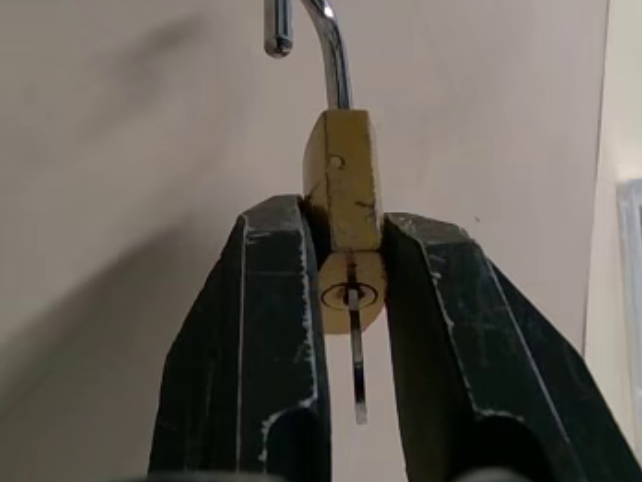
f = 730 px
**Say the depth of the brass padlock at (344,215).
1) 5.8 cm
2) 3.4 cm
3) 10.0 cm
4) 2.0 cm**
3

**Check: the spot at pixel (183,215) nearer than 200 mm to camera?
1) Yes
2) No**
1

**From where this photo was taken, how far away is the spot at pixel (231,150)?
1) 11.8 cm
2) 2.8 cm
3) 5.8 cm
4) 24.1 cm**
1

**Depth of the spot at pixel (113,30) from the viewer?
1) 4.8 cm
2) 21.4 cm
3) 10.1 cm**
3

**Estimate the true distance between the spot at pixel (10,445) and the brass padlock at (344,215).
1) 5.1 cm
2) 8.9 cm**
1

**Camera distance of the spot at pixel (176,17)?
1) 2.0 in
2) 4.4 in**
2

